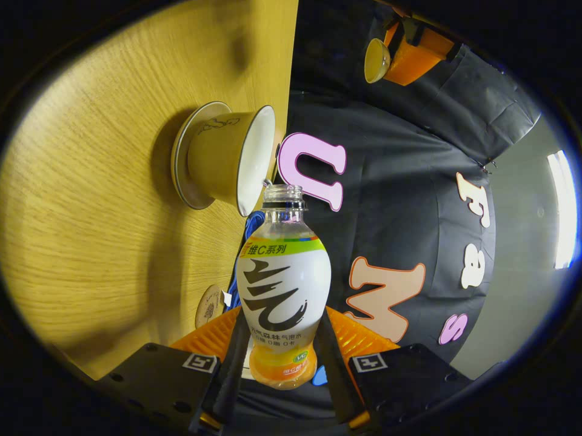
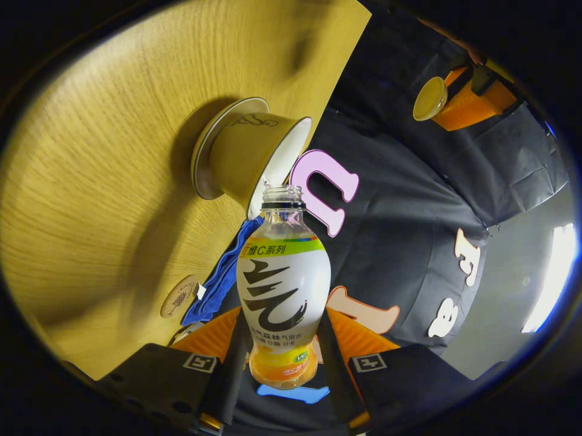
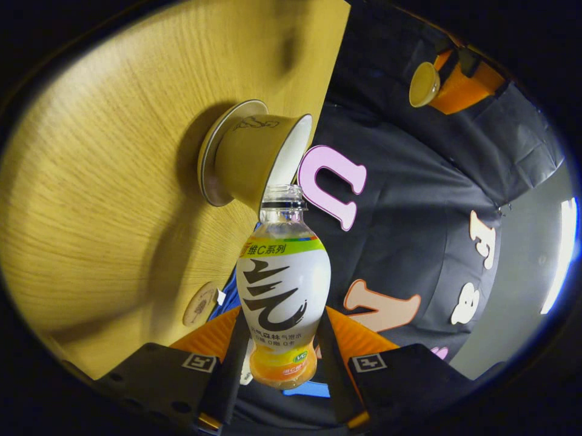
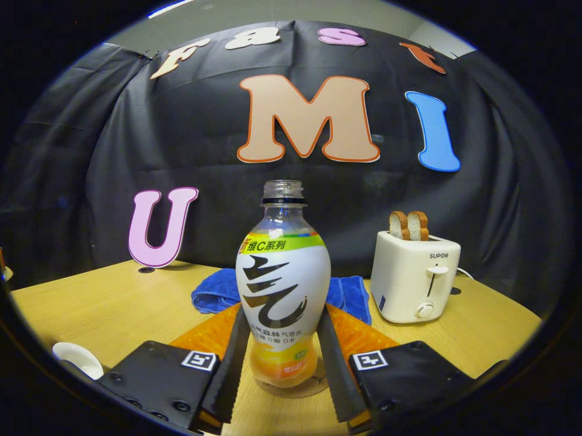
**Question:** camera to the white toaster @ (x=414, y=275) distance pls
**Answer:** about 24.8 cm

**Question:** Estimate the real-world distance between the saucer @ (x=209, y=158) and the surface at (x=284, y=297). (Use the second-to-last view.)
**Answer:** about 8.7 cm

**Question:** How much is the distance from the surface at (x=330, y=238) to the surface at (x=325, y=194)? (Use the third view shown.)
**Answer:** about 18.4 cm

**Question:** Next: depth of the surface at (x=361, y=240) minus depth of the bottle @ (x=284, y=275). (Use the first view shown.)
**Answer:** about 58.3 cm

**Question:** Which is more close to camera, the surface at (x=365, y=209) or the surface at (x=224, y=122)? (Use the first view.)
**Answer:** the surface at (x=224, y=122)

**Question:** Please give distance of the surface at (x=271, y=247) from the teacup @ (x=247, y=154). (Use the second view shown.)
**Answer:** about 5.5 cm

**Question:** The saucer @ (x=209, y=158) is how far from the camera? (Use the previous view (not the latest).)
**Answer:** about 7.8 cm

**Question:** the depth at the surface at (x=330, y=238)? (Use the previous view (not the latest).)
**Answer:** about 68.9 cm

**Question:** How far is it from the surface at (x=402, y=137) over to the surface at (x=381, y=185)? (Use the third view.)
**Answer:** about 33.1 cm

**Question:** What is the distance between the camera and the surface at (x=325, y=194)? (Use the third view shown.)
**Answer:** about 71.1 cm

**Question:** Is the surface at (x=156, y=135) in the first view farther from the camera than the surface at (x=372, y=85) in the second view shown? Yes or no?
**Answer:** no

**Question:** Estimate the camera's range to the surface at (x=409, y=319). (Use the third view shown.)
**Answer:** about 57.1 cm

